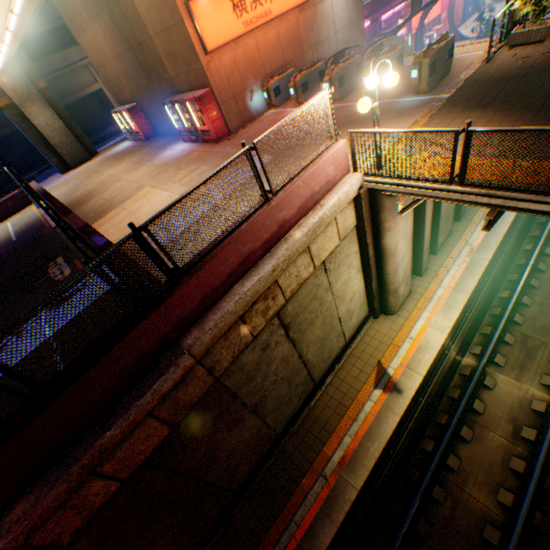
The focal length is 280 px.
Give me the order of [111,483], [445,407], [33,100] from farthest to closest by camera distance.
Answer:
[33,100]
[445,407]
[111,483]

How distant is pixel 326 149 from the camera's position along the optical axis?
653 centimetres

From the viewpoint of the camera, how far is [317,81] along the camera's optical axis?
12773mm

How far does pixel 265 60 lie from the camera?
13289 millimetres

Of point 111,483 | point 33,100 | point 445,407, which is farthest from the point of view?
point 33,100

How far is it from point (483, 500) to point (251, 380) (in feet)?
24.5

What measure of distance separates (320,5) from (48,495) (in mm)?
21072

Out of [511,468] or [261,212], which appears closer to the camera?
[261,212]

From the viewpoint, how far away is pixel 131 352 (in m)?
4.64

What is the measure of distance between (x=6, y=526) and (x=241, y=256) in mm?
5337

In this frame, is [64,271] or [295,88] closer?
[64,271]

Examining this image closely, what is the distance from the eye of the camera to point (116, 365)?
4.54m

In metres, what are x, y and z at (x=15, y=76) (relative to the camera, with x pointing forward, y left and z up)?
(16.70, 15.74, 12.03)

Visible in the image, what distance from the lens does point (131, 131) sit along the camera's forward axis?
19219mm

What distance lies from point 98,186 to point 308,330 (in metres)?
14.2

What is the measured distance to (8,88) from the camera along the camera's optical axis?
16641 millimetres

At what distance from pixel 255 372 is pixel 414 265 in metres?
8.40

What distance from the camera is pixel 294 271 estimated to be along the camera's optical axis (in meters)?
6.74

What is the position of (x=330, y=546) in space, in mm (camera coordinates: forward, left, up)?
(7617, -1535, -7534)

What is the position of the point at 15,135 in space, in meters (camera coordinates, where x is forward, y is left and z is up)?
(27.53, 25.94, 13.98)

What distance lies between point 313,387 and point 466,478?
5.04m

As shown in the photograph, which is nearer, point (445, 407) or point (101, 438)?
point (101, 438)

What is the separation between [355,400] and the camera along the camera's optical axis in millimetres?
9414
